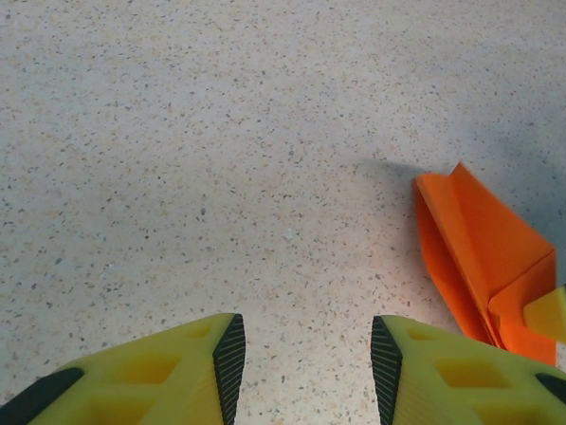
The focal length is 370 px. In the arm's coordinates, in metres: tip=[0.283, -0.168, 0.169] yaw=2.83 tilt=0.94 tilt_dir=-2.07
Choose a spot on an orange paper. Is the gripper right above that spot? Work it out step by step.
Orange paper: at (489, 264)
Where the gripper would land: (248, 356)
Gap right in the image: about 0.160 m
Gap up in the image: about 0.060 m
Image right, in the arm's axes = (cos(yaw), sin(yaw)) = (cos(2.83), sin(2.83)) = (-0.952, 0.307)
Image up, in the arm's axes = (-sin(yaw), cos(yaw)) = (-0.307, -0.952)
Move = gap right * image right + gap up * image up = 0.160 * (-0.952, 0.307) + 0.060 * (-0.307, -0.952) = (-0.171, -0.008) m
Target = tip + move = (0.283, -0.168) + (-0.171, -0.008) = (0.112, -0.176) m
Distance to move = sqrt((-0.171)^2 + (-0.008)^2) = 0.171 m
Lined up (within 0.02 m)? 0.171 >= 0.02, so no
